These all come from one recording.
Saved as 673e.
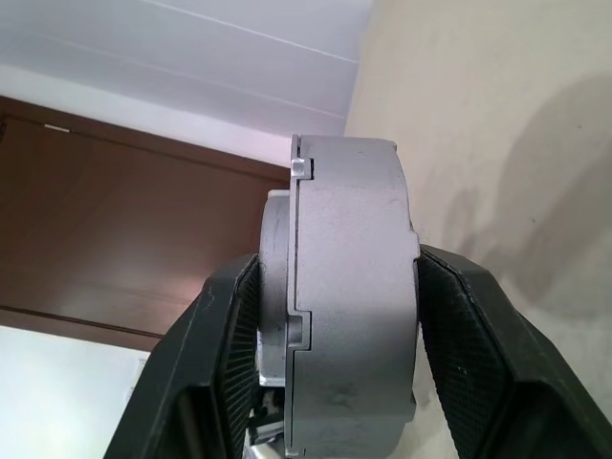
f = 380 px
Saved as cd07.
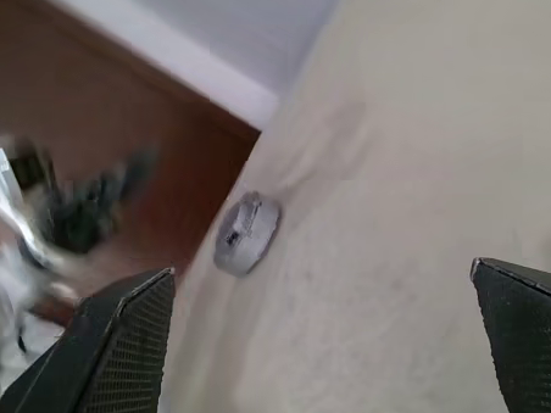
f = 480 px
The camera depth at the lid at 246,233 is 509 mm.
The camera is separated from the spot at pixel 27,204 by 402 mm.
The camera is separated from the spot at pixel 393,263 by 297 mm.
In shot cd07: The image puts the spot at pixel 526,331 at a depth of 82 mm.
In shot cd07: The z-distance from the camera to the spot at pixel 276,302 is 426 mm.
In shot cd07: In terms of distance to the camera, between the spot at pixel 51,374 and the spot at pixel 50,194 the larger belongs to the spot at pixel 50,194.
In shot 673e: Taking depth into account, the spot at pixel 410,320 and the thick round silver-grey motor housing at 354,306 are 12 mm apart.
